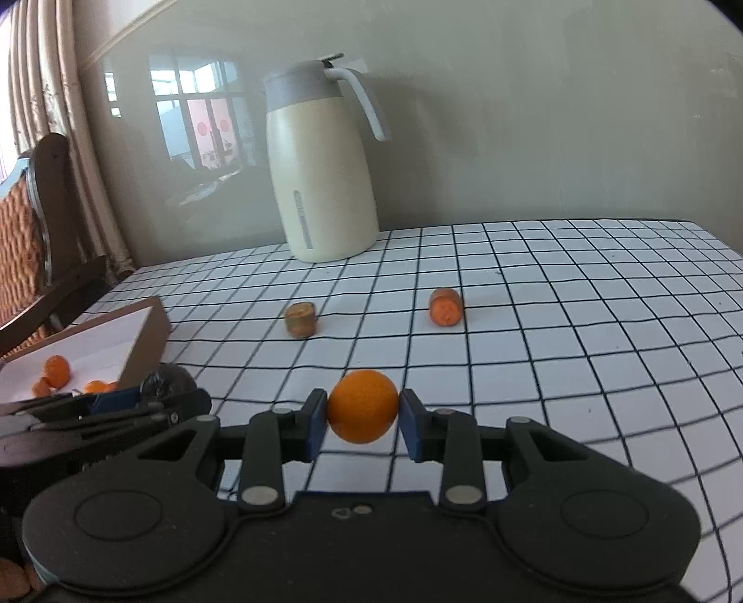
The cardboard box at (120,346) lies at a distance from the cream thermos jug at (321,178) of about 0.330 m.
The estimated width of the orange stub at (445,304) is 0.028 m.
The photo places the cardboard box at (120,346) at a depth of 0.355 m.
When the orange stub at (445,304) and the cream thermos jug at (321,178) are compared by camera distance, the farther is the cream thermos jug.
